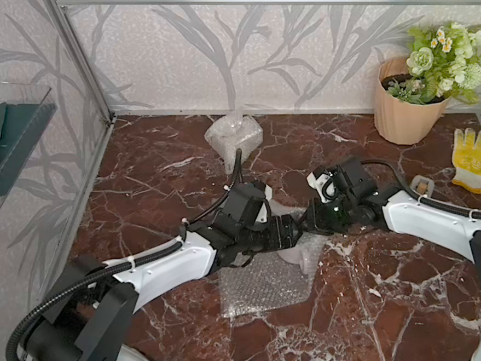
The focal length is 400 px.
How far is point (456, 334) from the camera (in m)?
0.834
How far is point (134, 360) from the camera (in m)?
0.581
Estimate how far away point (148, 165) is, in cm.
111.8
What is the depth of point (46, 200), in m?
0.972
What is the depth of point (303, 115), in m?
1.235
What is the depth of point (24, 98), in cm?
89.4
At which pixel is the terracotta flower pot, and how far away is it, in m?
(392, 113), 1.051 m
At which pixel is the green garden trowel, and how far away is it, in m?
(12, 134), 0.740 m
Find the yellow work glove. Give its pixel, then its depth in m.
(472, 160), 1.114 m
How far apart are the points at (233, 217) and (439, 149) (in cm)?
71.6
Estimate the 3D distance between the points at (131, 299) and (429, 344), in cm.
64.6
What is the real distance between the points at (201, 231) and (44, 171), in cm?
53.9
